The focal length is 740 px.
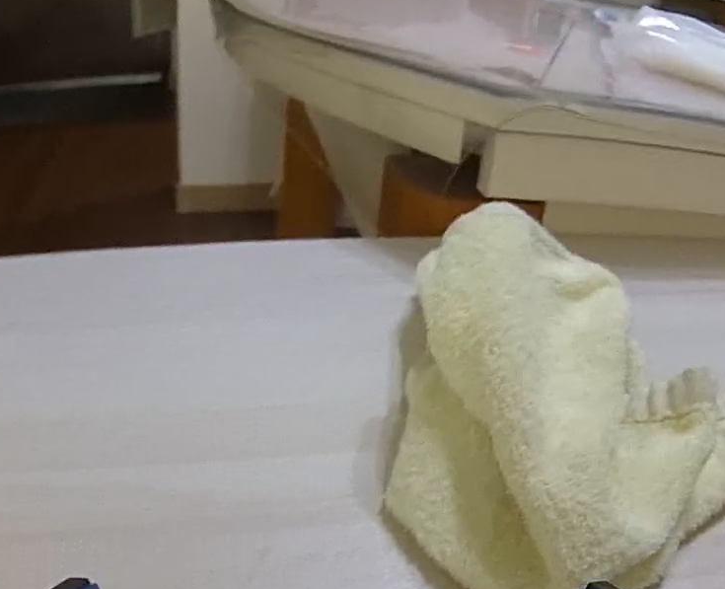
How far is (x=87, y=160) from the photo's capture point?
2278 mm

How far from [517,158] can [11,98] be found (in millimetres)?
3009

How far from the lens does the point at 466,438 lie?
229 millimetres

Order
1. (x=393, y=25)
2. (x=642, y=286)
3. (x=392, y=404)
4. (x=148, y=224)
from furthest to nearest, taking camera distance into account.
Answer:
1. (x=148, y=224)
2. (x=393, y=25)
3. (x=642, y=286)
4. (x=392, y=404)

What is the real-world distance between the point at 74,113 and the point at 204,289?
2.68 m

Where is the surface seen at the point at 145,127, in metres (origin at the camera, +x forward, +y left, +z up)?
(2.575, 0.777, 0.623)

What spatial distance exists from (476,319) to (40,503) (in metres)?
0.15

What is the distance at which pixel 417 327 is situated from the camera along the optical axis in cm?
33.7

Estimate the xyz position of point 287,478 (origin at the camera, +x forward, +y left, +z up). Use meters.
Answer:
(0.242, 0.025, -0.061)

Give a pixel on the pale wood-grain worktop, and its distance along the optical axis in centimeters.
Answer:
[39,428], 25.3 centimeters

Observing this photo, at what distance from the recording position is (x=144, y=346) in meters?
0.31

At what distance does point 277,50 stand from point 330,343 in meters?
0.27

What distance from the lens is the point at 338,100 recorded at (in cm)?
46.0

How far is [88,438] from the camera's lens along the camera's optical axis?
0.25 meters

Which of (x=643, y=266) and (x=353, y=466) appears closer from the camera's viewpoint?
(x=353, y=466)

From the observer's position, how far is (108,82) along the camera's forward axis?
295.9 cm

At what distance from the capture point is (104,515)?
0.22 metres

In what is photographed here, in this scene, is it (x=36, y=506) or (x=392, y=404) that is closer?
(x=36, y=506)
